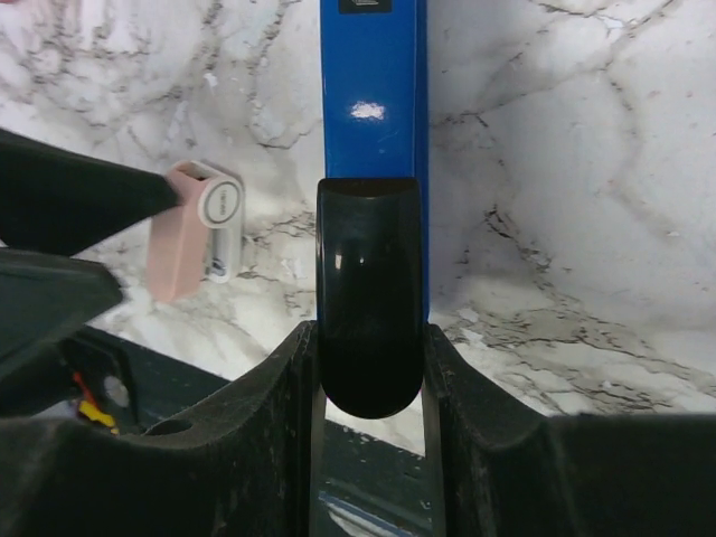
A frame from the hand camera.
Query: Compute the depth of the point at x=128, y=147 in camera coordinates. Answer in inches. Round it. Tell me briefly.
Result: 11 in or so.
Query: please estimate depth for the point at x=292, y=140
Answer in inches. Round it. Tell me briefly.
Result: Close to 8 in.
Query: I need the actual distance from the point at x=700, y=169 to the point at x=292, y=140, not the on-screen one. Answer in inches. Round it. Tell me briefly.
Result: It comes to 6 in.
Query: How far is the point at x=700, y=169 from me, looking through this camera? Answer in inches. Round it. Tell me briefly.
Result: About 5 in from the camera.
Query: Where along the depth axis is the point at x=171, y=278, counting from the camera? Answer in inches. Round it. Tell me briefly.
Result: Estimated at 9 in.
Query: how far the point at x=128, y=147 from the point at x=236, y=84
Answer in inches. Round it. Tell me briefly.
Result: Somewhere around 4 in.
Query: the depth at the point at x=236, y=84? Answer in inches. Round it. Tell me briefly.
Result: It's about 9 in away.
